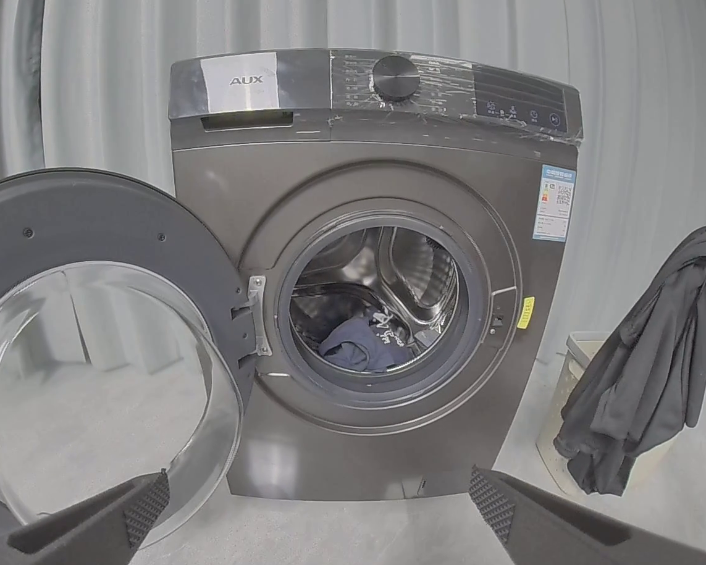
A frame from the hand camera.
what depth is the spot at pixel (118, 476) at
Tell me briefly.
The spot at pixel (118, 476) sits about 593 millimeters away.
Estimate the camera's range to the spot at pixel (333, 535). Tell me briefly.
The spot at pixel (333, 535) sits about 559 millimeters away.
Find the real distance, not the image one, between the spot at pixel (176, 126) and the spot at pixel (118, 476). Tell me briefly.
It comes to 821 millimeters.
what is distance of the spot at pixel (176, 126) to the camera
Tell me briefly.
That's 374 millimeters.
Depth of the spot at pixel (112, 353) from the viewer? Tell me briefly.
Maybe 990 millimeters.
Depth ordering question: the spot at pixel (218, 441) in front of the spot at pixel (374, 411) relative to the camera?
Yes
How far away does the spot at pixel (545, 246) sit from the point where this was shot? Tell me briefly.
It's roughly 477 millimeters from the lens.
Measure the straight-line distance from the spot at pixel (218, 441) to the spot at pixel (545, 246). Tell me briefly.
I get 546 millimeters.
